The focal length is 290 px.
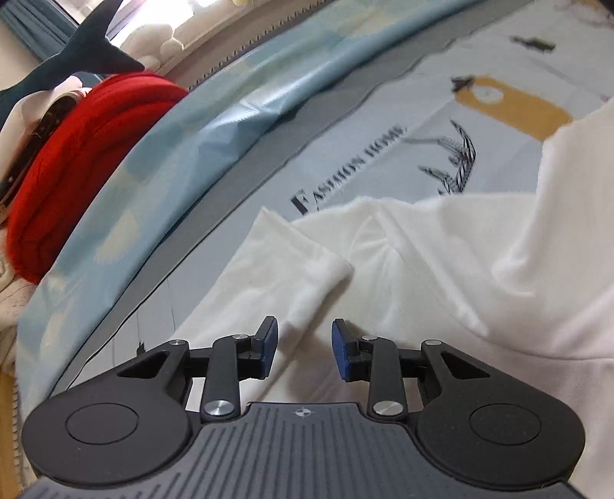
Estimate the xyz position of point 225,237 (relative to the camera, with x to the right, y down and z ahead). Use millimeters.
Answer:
(-80, -21, 285)

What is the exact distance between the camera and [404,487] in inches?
1.37

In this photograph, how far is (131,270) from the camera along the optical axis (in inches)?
14.17

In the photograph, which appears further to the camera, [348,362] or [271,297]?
[271,297]

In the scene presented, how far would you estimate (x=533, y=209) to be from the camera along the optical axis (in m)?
0.140

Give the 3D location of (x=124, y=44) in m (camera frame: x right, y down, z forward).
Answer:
(-0.639, -0.763, 0.659)

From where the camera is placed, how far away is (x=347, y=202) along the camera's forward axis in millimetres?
222

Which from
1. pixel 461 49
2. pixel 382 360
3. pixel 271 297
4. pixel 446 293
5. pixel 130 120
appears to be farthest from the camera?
pixel 130 120

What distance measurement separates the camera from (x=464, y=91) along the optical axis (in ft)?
0.710

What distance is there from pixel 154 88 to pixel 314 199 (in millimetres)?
432

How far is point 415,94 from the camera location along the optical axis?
248 mm

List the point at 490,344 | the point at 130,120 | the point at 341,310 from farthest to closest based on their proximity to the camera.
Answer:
1. the point at 130,120
2. the point at 341,310
3. the point at 490,344

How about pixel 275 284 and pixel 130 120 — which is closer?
pixel 275 284

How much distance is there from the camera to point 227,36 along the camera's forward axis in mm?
747

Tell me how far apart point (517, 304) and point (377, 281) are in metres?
0.084

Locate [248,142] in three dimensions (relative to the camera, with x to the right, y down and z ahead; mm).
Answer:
(-71, -150, 346)

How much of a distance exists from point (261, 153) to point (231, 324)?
0.213 metres

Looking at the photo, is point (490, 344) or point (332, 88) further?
point (332, 88)

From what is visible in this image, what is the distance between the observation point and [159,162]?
1.428ft

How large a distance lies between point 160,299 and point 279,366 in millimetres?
195

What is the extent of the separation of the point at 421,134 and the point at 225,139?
9.47 inches

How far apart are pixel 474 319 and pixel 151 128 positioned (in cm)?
53.6

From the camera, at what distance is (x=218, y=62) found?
0.800m
